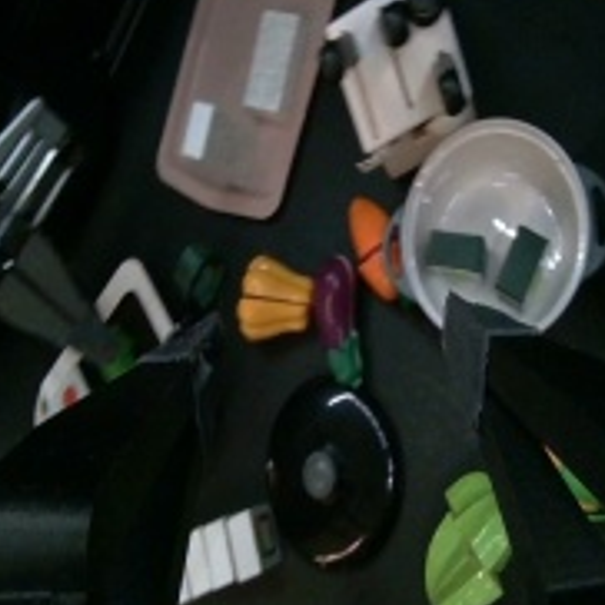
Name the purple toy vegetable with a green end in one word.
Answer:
Eggplant
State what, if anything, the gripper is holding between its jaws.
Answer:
The gripper isn't holding anything between its jaws.
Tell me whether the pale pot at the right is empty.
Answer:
No, there are two dark green blocks inside it.
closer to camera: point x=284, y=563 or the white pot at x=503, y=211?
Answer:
The white pot at x=503, y=211.
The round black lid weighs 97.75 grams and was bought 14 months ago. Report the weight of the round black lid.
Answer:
The round black lid weighs 97.75 grams.
